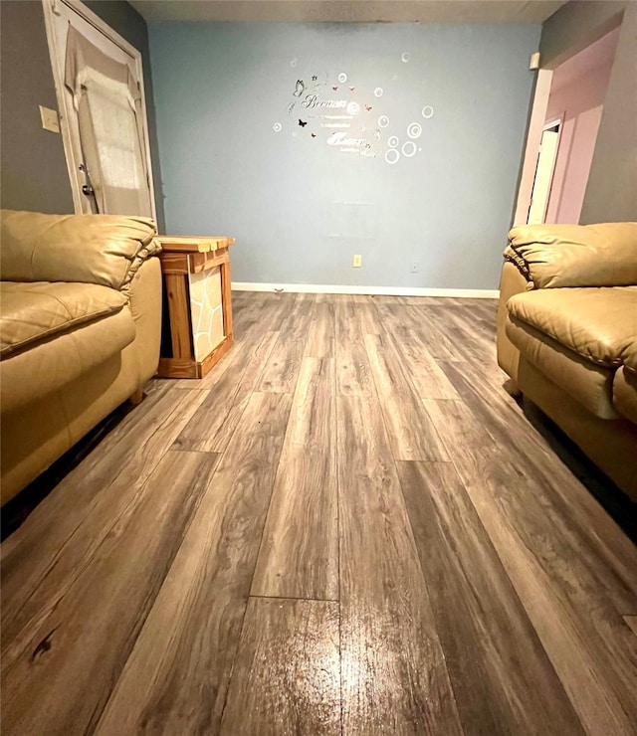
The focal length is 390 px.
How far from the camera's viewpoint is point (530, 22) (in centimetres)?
304

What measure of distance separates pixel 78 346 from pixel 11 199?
1588 millimetres

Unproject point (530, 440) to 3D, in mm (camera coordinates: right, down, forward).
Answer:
(737, 250, 1352)

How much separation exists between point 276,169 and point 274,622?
11.7ft

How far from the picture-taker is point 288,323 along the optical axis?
2730mm

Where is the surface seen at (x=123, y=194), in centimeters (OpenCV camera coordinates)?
(-150, -134, 301)

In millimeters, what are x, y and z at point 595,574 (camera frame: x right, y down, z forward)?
(595, 443, 837)

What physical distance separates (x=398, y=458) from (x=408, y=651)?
0.61 meters

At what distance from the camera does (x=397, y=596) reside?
780 mm

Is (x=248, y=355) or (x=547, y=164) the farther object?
(x=547, y=164)

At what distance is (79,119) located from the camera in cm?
250

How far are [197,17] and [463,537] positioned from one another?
4.10 m

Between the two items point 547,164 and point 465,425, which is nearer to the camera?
point 465,425

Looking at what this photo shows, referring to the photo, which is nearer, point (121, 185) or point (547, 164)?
point (121, 185)

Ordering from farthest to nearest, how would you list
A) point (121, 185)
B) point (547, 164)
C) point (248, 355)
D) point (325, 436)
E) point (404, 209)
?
point (547, 164) > point (404, 209) > point (121, 185) > point (248, 355) > point (325, 436)

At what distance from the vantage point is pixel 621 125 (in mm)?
2199

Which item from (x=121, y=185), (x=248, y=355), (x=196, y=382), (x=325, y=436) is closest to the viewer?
(x=325, y=436)

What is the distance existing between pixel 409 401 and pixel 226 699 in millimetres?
1214

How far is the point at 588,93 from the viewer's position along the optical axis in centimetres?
399

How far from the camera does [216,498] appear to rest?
3.42ft

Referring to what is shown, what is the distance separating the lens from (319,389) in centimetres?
172

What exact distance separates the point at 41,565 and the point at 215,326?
1335 mm

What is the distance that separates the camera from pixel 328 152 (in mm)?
3416
